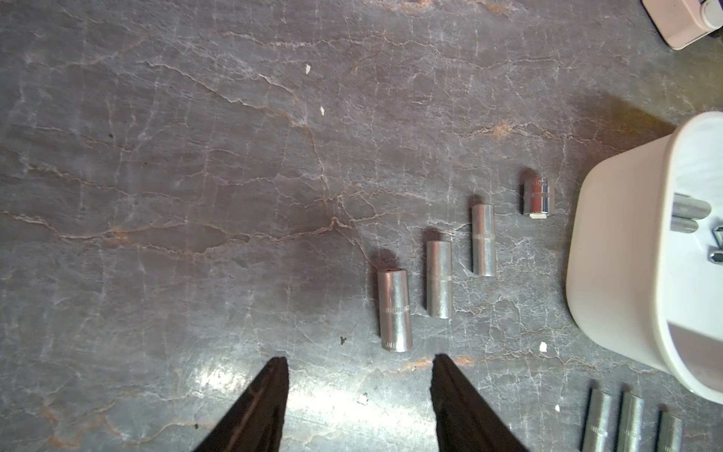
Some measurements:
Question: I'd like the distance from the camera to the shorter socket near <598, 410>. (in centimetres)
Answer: Around 19.1 centimetres.

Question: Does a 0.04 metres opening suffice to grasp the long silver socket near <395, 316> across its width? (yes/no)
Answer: yes

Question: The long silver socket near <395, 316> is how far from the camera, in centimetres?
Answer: The long silver socket near <395, 316> sits about 15.6 centimetres away.

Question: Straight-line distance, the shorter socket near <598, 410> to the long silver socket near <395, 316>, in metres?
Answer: Around 0.180 metres.

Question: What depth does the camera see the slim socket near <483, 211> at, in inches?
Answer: Its depth is about 7.1 inches.

